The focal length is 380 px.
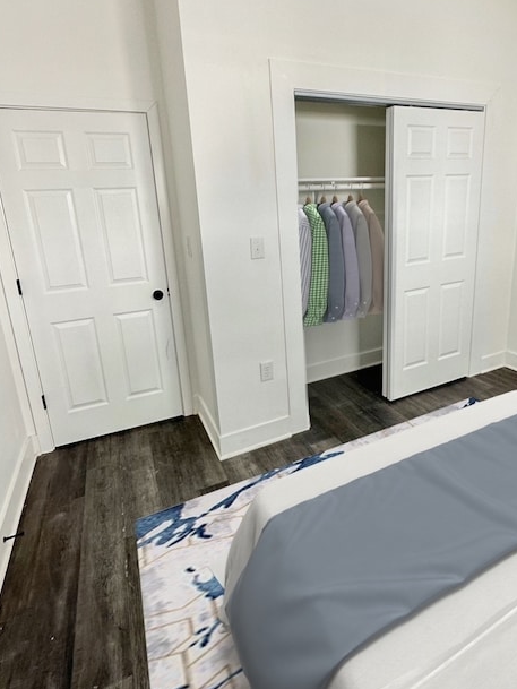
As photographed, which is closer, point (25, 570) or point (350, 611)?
point (350, 611)

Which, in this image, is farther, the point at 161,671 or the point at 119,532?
the point at 119,532

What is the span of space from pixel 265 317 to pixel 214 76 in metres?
1.23

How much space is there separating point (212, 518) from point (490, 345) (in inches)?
97.0

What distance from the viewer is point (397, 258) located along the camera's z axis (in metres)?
2.36

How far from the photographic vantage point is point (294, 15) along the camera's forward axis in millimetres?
1702

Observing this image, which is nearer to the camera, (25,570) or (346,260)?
(25,570)

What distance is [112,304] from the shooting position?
7.88 ft

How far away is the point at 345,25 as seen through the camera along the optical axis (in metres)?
1.79

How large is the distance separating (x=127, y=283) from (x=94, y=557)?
1.38m

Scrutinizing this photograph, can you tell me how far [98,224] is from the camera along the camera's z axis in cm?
223

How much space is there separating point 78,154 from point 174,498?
1884 millimetres

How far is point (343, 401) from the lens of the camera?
9.29 ft

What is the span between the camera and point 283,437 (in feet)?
8.02

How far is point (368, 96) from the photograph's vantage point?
194cm

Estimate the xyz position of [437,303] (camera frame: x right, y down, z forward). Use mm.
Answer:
(1285, -308, 2621)

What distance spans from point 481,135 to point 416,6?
2.98ft

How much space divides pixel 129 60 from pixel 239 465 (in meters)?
2.33

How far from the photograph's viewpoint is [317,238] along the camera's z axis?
233 centimetres

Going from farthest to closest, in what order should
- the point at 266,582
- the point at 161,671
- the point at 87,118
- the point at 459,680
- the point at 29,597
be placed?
1. the point at 87,118
2. the point at 29,597
3. the point at 161,671
4. the point at 266,582
5. the point at 459,680

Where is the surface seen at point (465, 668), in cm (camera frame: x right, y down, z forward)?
(37, 56, 74)

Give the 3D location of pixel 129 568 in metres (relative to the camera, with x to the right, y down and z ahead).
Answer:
(-0.50, 0.87, 1.74)

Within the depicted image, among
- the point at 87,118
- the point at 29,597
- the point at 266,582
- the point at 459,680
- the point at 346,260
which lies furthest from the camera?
the point at 346,260
